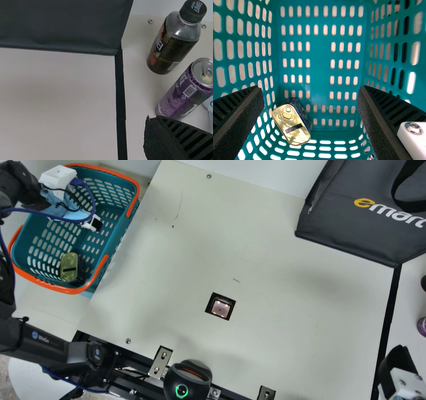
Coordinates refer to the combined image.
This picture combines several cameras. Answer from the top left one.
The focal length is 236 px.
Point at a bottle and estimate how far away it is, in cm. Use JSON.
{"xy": [177, 42], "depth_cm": 43.4}
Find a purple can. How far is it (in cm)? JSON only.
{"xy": [186, 93], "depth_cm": 37.6}
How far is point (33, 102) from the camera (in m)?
0.476
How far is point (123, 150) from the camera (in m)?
0.447
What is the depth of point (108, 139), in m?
0.455
